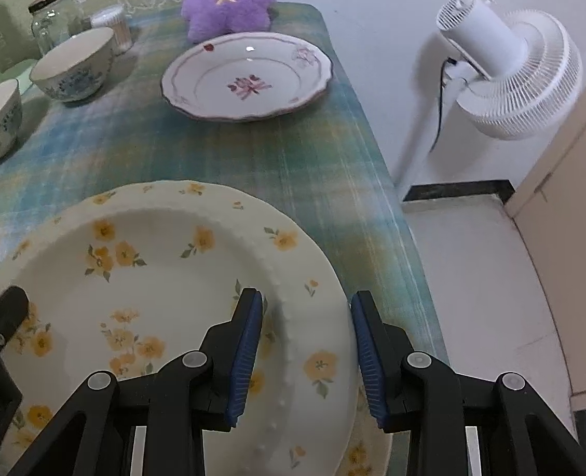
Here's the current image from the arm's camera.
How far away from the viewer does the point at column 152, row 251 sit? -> 16.5 cm.
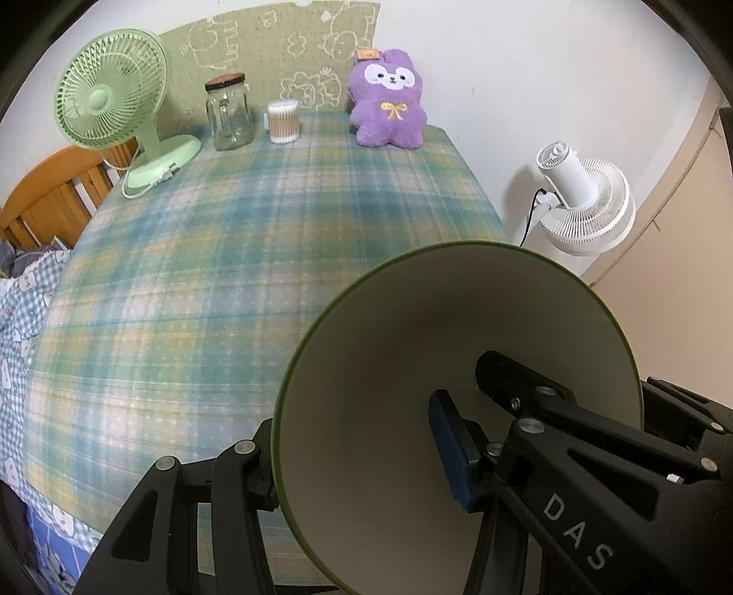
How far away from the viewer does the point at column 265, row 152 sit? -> 39.2 cm.
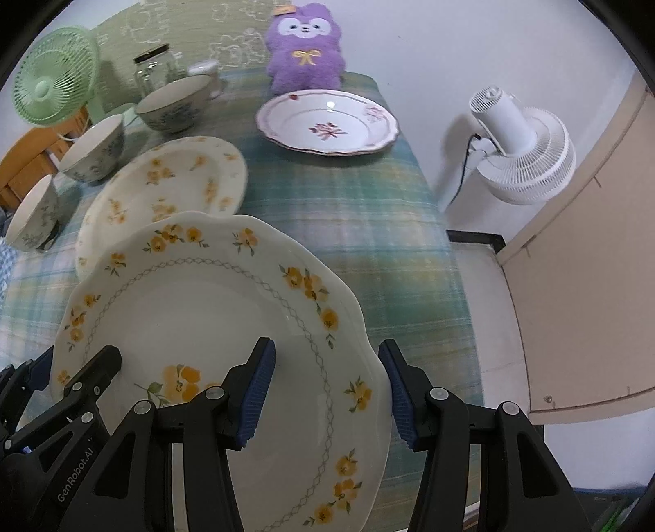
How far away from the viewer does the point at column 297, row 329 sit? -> 12.2 cm.
